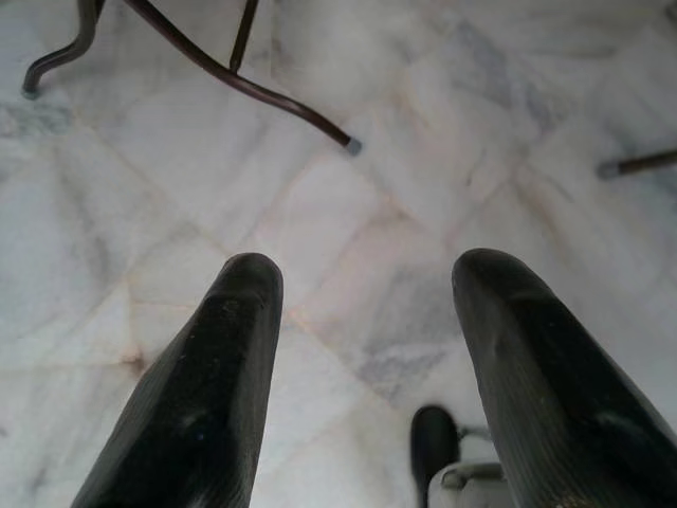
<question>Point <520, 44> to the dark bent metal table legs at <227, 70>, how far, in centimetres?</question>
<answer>57.2 cm</answer>
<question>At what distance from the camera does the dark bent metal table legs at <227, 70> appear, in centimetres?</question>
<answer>62.8 cm</answer>
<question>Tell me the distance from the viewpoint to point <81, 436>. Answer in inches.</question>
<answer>25.5 in</answer>
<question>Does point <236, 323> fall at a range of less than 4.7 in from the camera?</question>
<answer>yes</answer>
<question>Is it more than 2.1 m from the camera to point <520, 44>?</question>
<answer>no</answer>
